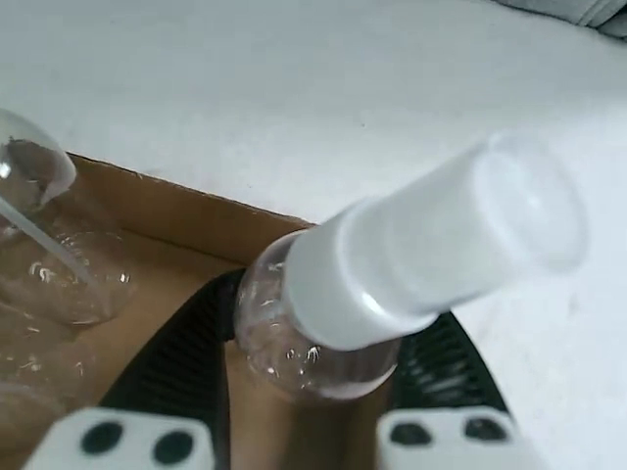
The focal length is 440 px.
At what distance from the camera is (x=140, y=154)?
0.21 metres

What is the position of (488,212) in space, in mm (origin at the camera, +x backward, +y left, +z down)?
(-65, -24, -3)

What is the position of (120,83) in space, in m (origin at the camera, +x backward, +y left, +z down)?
(-0.230, 0.105, -0.079)

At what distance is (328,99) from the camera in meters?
0.24

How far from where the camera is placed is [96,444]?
70 millimetres

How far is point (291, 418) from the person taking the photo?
173mm

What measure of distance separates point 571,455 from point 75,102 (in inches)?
10.96

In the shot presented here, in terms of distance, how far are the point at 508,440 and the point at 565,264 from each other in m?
0.17

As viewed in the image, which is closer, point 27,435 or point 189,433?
point 189,433

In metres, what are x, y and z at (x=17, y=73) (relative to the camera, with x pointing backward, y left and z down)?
(-0.226, 0.158, -0.083)

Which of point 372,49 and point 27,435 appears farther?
point 372,49

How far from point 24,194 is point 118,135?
0.366 feet

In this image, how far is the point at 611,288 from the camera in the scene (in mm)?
212

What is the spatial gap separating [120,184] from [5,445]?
4.03 inches

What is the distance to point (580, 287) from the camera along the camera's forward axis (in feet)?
0.69

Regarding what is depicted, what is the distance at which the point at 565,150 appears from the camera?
0.24 m

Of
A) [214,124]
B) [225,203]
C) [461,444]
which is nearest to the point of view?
[461,444]

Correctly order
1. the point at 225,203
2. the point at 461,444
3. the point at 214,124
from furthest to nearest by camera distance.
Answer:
the point at 214,124 > the point at 225,203 > the point at 461,444

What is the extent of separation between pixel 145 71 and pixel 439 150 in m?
0.16

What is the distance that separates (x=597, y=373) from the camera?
7.68 inches

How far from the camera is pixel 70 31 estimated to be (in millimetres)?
240

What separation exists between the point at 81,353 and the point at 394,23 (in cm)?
24.0

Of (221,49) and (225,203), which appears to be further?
(221,49)
